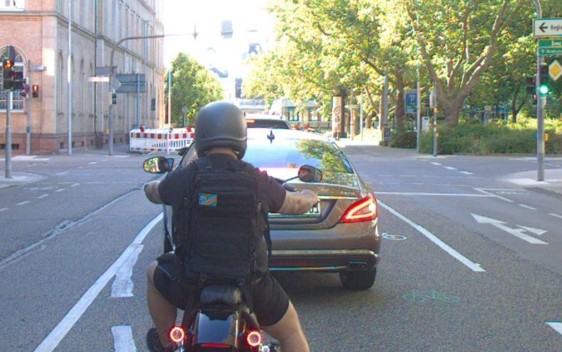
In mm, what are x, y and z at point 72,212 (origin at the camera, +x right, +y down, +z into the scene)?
(-3689, 607, 19407)

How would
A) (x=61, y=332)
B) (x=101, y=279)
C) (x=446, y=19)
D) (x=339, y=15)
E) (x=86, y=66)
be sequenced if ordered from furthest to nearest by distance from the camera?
(x=339, y=15) → (x=86, y=66) → (x=446, y=19) → (x=101, y=279) → (x=61, y=332)

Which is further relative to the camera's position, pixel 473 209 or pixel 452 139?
pixel 452 139

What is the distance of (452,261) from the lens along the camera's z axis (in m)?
12.3

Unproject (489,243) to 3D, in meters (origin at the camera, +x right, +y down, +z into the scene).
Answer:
(2.73, 0.84, 14.36)

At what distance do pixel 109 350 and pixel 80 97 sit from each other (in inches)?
1917

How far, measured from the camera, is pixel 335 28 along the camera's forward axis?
230 ft

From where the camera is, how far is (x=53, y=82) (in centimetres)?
4793

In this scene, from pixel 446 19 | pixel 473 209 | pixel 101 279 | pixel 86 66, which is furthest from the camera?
pixel 86 66

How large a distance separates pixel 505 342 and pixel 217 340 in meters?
3.74

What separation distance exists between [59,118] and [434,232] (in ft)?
118

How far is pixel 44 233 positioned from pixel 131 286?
18.8 ft

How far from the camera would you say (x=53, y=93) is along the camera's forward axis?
4799cm

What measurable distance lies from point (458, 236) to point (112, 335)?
8029 mm

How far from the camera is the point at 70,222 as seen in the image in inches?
683

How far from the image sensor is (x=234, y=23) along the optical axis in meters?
51.8

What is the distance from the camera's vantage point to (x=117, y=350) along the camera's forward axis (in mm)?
7468

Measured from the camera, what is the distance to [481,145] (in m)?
53.4

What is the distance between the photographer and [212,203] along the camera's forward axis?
15.8ft

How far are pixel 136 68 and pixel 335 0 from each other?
14891 mm

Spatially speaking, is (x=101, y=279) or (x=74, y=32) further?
(x=74, y=32)

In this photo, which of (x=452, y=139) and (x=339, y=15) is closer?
(x=452, y=139)

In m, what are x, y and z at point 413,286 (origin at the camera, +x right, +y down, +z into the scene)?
(1.26, 0.99, 10.44)
